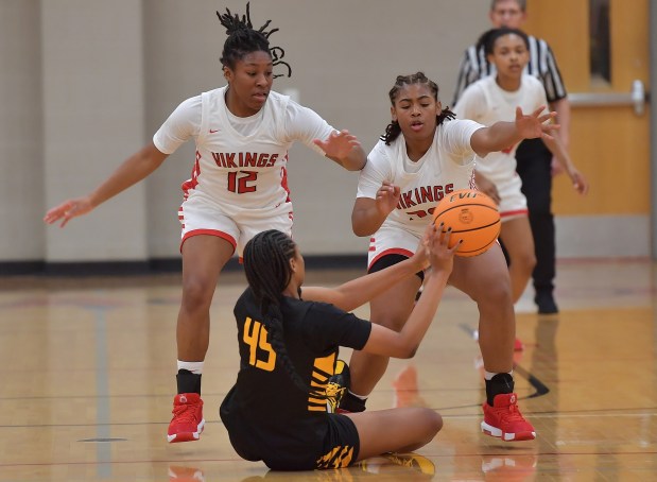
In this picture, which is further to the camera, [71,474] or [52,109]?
[52,109]

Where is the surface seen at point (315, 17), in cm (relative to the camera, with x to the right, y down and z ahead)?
(-14, -237, 2453)

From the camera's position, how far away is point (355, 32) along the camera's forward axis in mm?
24641

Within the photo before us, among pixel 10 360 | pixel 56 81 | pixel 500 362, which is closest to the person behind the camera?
pixel 500 362

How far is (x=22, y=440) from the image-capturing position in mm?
10500

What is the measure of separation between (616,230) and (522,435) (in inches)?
623

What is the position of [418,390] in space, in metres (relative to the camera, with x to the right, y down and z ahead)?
(0.50, 0.83, 12.80)

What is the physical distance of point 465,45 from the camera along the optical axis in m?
24.6

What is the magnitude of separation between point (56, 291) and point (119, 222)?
7.02 feet

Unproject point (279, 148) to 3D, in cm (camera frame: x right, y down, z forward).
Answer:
(-23, -44, 1084)

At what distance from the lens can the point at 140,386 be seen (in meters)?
13.1

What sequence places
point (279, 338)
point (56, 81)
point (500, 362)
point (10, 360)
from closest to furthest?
point (279, 338) < point (500, 362) < point (10, 360) < point (56, 81)

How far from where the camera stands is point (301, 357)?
8695mm

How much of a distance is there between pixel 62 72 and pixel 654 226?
22.1 ft

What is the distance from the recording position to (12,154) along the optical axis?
24359 mm

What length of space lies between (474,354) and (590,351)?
750mm

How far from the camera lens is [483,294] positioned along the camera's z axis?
33.0ft

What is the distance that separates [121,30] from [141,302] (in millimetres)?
4254

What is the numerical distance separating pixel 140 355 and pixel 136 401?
3010mm

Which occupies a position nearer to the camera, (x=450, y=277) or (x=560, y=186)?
(x=450, y=277)

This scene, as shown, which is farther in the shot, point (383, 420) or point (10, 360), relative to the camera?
point (10, 360)

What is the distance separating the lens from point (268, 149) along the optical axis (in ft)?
35.3

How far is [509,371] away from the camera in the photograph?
10.3m
